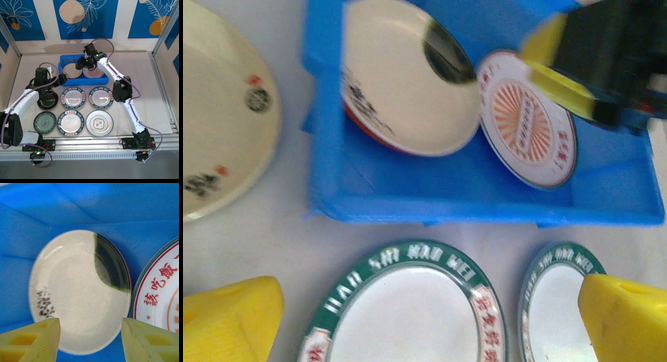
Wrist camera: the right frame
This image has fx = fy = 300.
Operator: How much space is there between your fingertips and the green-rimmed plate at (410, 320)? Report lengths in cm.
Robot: About 16.1cm
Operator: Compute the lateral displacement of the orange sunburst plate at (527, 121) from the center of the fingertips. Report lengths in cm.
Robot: Right: 12.1cm
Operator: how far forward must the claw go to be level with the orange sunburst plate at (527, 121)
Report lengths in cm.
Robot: About 29.1cm
